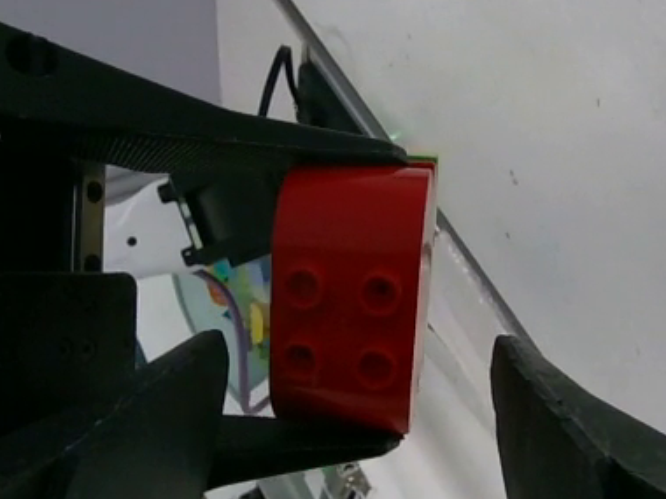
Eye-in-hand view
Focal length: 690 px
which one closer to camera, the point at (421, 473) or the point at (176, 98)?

The point at (176, 98).

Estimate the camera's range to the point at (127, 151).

149 mm.

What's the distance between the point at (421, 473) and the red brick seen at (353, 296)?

612 mm.

